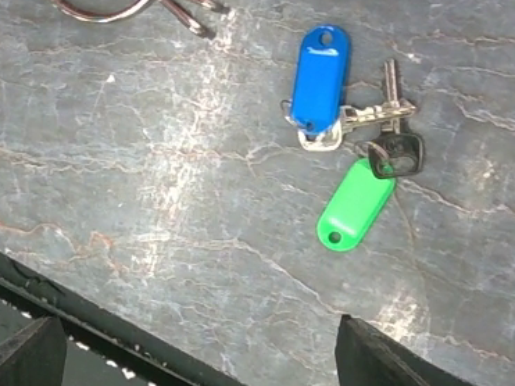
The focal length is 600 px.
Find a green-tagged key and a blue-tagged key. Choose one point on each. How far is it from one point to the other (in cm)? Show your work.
Green-tagged key: at (362, 193), depth ≈ 28.0 cm
Blue-tagged key: at (321, 68), depth ≈ 27.1 cm
Offset across the image ≈ 6.0 cm
Depth offset = 28.0 − 27.1 = 0.9 cm
Distance = √(offset across the image² + depth offset²) = √(6.0² + 0.9²) = 6.1 cm
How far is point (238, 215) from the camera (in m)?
0.308
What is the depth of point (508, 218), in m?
0.267
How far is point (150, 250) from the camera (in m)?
0.330
